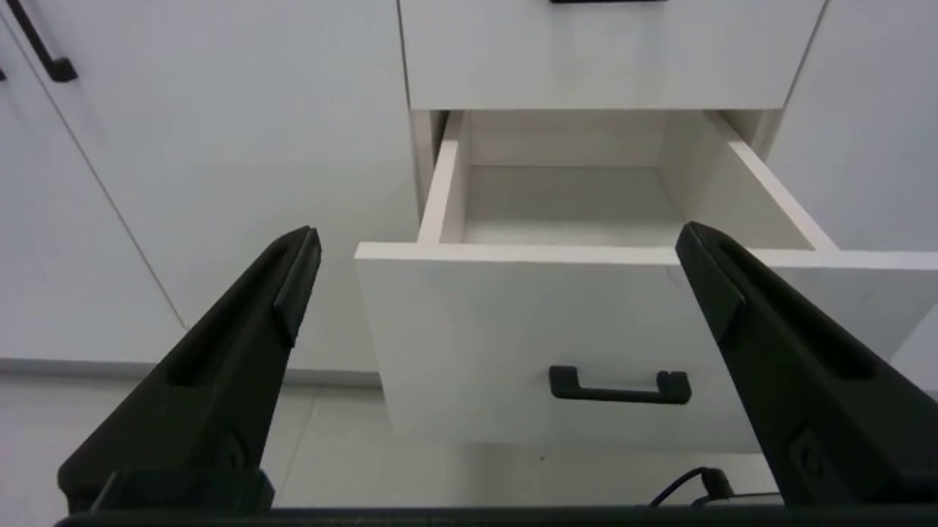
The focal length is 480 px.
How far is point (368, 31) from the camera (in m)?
0.463
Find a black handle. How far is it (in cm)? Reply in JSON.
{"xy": [60, 68], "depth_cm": 50.1}
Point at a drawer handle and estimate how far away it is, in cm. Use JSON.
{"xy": [671, 394], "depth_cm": 35.1}
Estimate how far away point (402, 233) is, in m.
0.608
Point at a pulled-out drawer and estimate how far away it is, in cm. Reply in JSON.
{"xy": [503, 53], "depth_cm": 46.6}
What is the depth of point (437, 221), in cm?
41.5
